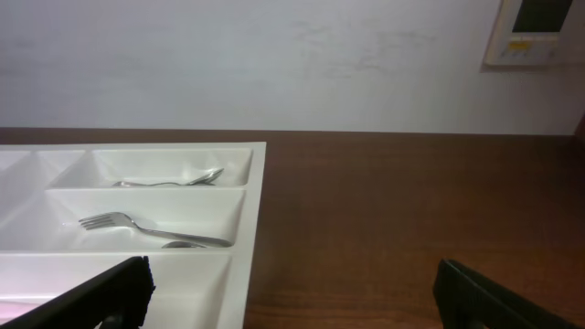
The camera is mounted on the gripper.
Operator: How far is it, along the gripper's heading, from the fingertips to the spoon located at [212, 178]?
Robot: Roughly 0.329 m ahead of the tips.
Operator: Going 0.32 m along the direction the fingers point: short of the fork located at [112, 219] still?
Robot: No.
Operator: Looking at the image, how far left or right of the fingertips is the metal utensil handle located at [212, 240]?
Robot: It's 0.089 m to the left.
Operator: lateral delta fingertips to the spoon located at [212, 178]
Robot: From here, 0.120 m to the left.
Operator: How far does the arm still need to advance before the fingertips are even with the metal utensil handle located at [212, 240]?
Robot: 0.197 m.
